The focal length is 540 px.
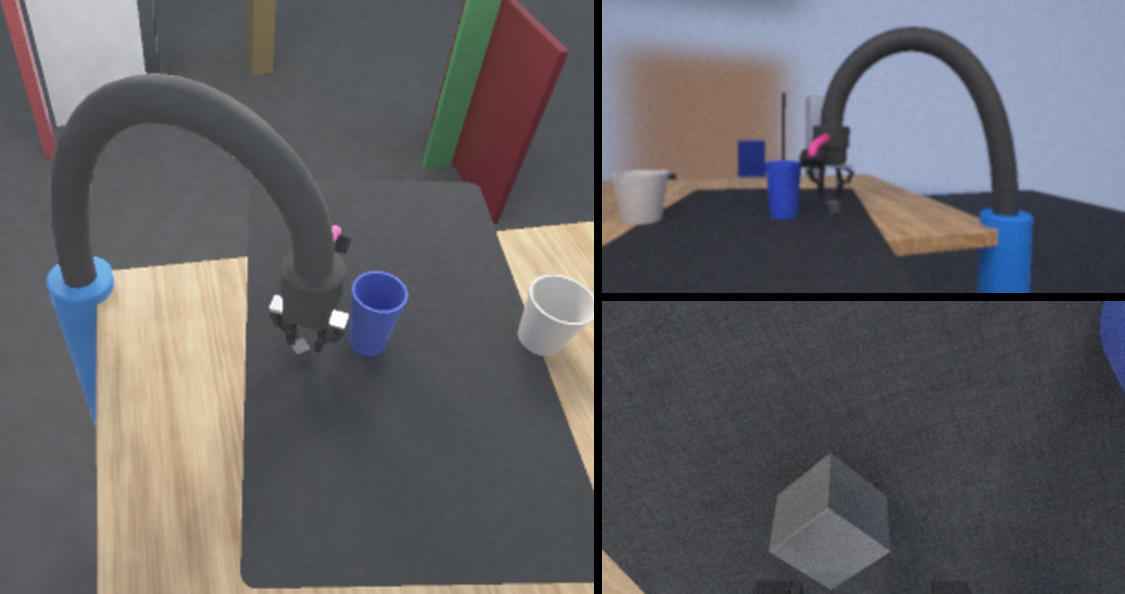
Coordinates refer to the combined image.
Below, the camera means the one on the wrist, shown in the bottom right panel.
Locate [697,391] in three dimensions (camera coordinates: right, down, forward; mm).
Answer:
(-38, -13, 124)

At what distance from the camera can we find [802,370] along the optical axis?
12.1cm

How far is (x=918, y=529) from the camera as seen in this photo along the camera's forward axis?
153 mm

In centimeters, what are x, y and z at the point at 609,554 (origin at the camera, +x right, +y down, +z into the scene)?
(-7.6, 3.2, 15.7)

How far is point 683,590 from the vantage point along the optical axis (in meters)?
0.168

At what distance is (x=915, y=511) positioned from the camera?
0.149 m

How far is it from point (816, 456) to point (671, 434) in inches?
1.42

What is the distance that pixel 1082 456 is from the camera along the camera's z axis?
138 millimetres

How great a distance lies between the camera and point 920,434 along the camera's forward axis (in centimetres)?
13.2

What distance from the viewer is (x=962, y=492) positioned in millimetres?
145

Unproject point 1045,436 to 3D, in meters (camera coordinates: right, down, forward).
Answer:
(0.045, -0.003, 0.134)

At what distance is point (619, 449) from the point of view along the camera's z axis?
0.438 ft

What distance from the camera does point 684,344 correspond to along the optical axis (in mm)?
116
